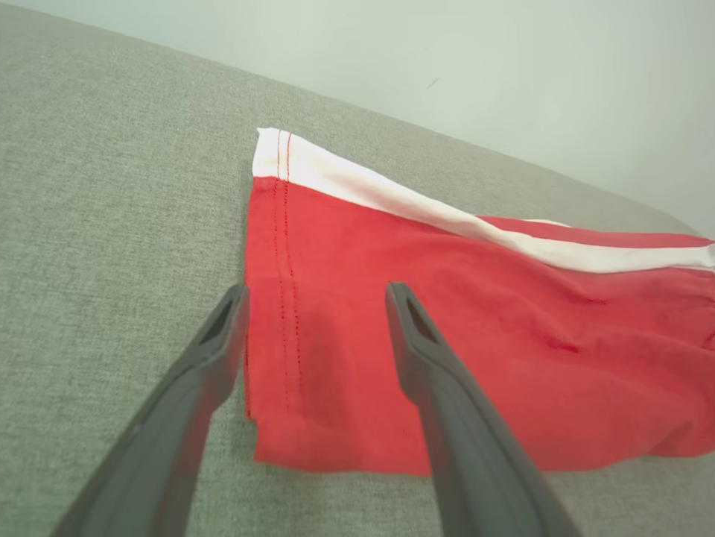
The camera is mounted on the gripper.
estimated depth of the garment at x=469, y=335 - 18cm
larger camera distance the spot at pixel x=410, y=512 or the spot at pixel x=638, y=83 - The spot at pixel x=638, y=83
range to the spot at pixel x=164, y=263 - 15cm
